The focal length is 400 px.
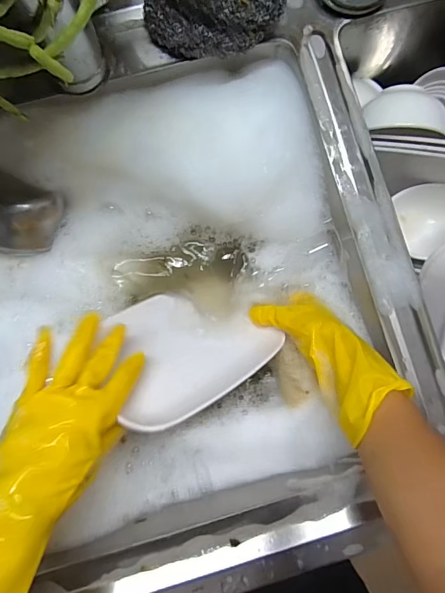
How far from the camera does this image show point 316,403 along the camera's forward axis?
1.476 feet

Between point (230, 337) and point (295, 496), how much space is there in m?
0.175

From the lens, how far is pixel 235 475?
1.519 feet

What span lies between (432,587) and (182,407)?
0.230 m

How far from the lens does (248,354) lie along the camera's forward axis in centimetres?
46.3

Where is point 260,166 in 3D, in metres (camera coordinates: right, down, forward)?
(0.040, -0.139, 0.414)

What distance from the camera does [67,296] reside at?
0.450m

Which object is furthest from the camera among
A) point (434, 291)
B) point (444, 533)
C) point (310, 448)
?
point (310, 448)

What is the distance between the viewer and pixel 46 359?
0.353 meters

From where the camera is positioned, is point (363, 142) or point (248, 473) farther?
point (248, 473)

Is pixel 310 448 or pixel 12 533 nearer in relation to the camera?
pixel 12 533

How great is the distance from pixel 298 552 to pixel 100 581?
189 millimetres

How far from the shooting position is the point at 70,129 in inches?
16.46

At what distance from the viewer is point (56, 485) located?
0.311m

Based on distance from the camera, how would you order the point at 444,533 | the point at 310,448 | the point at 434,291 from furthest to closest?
the point at 310,448 → the point at 434,291 → the point at 444,533

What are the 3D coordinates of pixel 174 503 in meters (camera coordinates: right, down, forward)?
(-0.054, 0.228, 0.456)

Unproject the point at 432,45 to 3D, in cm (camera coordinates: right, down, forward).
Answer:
(33.7, -40.4, 62.4)

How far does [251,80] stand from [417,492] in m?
0.409

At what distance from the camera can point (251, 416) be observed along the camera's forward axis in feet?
1.533

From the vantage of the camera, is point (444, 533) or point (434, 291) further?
point (434, 291)

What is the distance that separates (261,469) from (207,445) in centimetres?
6.4

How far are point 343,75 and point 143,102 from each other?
0.706ft

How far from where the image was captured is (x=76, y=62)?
13.69 inches
